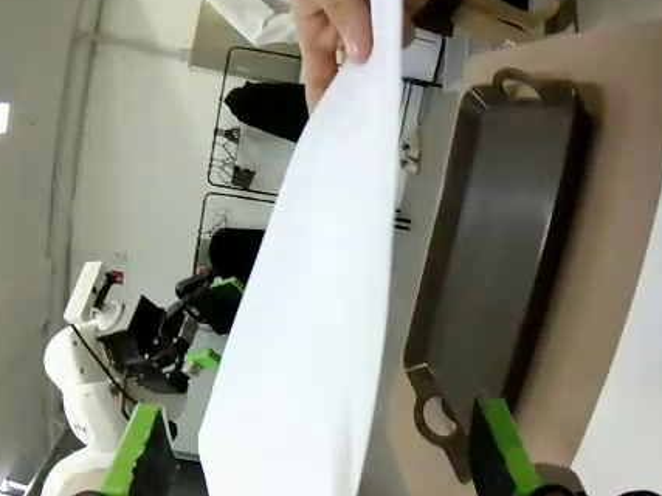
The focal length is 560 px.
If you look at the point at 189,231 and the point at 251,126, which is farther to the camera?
the point at 189,231

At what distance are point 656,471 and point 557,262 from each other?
0.213m

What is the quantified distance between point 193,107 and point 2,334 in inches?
87.18

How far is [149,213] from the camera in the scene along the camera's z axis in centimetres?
438.1

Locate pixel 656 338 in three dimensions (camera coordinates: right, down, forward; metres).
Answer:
(0.218, 0.061, 0.329)

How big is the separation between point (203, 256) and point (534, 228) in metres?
4.055

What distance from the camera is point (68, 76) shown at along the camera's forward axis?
3.825m

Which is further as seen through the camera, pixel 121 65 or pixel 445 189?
pixel 121 65

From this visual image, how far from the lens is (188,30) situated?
3999 mm

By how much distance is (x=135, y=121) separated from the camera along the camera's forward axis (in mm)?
4172

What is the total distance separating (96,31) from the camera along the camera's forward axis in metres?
3.973

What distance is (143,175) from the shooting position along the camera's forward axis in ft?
14.091

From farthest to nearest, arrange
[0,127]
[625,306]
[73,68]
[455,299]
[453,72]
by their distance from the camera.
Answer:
[73,68], [453,72], [0,127], [455,299], [625,306]

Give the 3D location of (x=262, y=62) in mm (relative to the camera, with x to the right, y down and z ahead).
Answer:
(-506, -1388, 4030)

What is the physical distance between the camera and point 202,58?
401.7 cm

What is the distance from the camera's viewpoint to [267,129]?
153.55 inches

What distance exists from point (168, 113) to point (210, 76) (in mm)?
440
